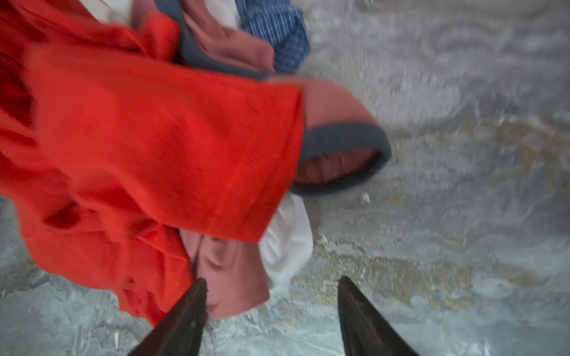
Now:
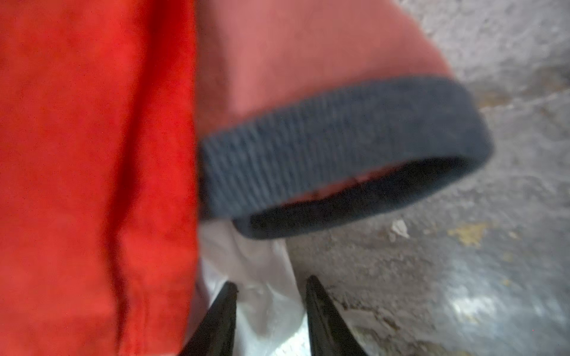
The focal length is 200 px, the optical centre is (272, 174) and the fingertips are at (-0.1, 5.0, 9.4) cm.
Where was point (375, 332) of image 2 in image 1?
[353, 256]
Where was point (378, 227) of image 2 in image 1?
[355, 197]
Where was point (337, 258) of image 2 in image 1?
[333, 216]
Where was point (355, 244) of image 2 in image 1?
[343, 207]
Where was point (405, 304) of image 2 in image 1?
[368, 238]
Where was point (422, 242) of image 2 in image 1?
[376, 203]
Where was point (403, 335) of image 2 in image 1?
[367, 255]
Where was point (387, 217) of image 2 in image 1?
[360, 192]
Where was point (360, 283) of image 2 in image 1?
[345, 229]
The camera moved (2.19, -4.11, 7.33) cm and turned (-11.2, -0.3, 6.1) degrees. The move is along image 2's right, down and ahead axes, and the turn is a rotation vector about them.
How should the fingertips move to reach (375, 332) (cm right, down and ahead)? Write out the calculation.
Match in image 1: (353, 256)
Lens distortion: small
Corrected for the turn = (353, 256) rotated by (11.2, 0.3, -6.1) degrees = (356, 205)
Parallax in y = 205 - 332 = -127 px
Pixels from centre = 205 - 174 = 31 px
Depth = (focal length × move down - pixels from centre × move ahead) / parallax = (200 × (-4.11) - 31 × 7.33) / (-127) = (-822 - 227.23) / (-127) = -1049.23 / (-127) = 8.3 cm
Right of the camera ≈ 4.3 cm
Down from the camera ≈ 6.2 cm
Offset = (right, down, depth) - fingertips = (4.3, 6.2, 8.3) - (-0.1, 5.0, 9.4) = (4.4, 1.2, -1.1) cm
Would closing now pinch that exact spot? maybe
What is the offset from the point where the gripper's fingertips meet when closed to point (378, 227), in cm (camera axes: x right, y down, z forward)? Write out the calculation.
Match in image 1: (355, 197)
Lens distortion: small
Corrected for the turn = (355, 197) rotated by (11.2, 0.3, -6.1) degrees = (356, 149)
Parallax in y = 149 - 227 = -78 px
Pixels from centre = 149 - 174 = -25 px
Depth = (focal length × move down - pixels from centre × move ahead) / parallax = (200 × (-4.11) - (-25) × 7.33) / (-78) = (-822 - (-183.25)) / (-78) = -638.75 / (-78) = 8.2 cm
Right of the camera = (x - centre x) × depth / focal length = (378 - 272) × 8.2 / 200 = 4.3 cm
Down from the camera = (y - centre y) × depth / focal length = (227 - 174) × 8.2 / 200 = 2.2 cm
Offset = (right, down, depth) - fingertips = (4.3, 2.2, 8.2) - (-0.1, 5.0, 9.4) = (4.4, -2.8, -1.2) cm
Would closing now pinch that exact spot? no
